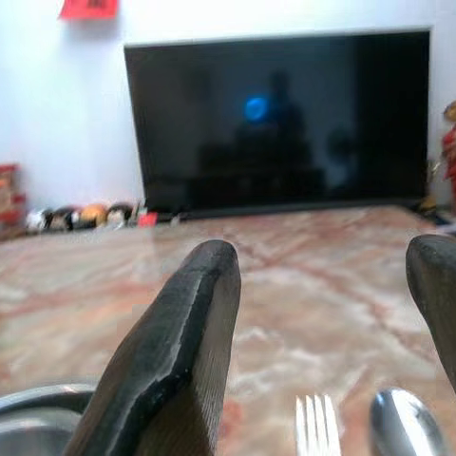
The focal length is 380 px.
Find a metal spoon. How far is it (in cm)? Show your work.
Position in the image: (405, 429)
Edge pixels: (370, 422), (435, 422)
Size in the image = 435 − 370 = 65 px
Actual size ≈ 3.6 cm
Depth = focal length × actual size ÷ size in the image = 380 × 3.6 ÷ 65 = 21.0 cm
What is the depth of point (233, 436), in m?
0.238
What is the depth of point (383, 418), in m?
0.221
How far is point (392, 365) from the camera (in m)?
0.297
